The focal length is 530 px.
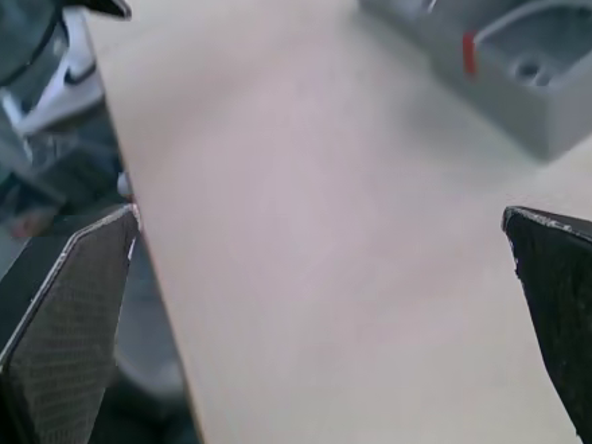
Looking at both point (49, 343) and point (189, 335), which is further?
point (189, 335)

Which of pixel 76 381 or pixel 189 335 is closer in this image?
pixel 76 381

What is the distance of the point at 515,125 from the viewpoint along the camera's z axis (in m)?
0.22

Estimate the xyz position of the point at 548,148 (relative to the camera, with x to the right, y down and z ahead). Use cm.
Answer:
(10.3, -3.0, 21.3)

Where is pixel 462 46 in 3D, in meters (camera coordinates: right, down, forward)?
(0.073, -0.077, 0.227)

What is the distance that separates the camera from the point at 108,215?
91 millimetres

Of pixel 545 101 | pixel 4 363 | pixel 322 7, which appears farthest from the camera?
pixel 322 7

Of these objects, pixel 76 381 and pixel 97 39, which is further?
pixel 97 39

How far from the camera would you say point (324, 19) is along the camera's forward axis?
13.00 inches

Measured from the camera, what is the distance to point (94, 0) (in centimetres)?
23.8

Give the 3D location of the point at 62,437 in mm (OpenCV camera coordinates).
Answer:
(-31, 29, 71)

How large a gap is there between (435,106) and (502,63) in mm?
49

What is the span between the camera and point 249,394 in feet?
0.74

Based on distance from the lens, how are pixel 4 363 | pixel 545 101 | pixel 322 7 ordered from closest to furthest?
pixel 4 363 → pixel 545 101 → pixel 322 7

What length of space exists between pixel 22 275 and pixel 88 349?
1.6 centimetres

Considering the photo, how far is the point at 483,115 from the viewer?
243 mm

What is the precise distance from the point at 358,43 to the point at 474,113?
0.09 meters

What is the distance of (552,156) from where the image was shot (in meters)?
0.22

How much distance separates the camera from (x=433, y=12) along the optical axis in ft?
0.81

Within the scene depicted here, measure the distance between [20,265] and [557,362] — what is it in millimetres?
84

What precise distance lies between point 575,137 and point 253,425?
177mm

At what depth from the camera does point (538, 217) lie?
0.09 meters

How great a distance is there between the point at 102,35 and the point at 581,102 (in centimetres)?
38.8
